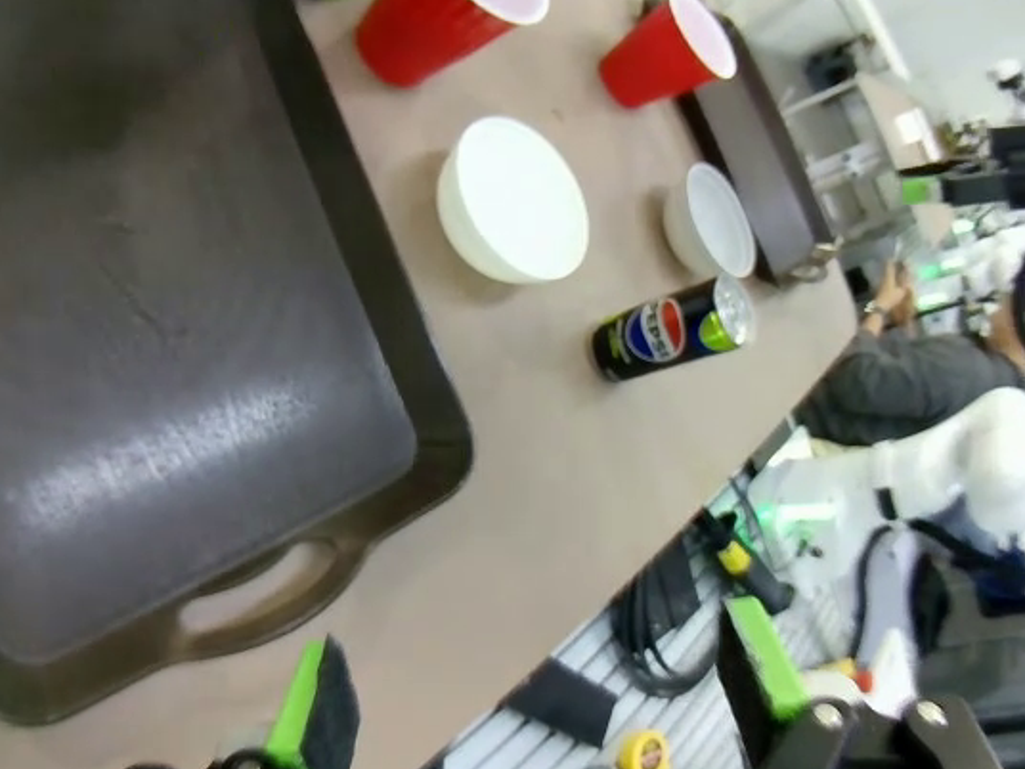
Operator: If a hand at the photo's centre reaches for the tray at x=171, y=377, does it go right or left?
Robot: left
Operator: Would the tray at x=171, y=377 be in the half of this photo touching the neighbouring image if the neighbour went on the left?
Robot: yes
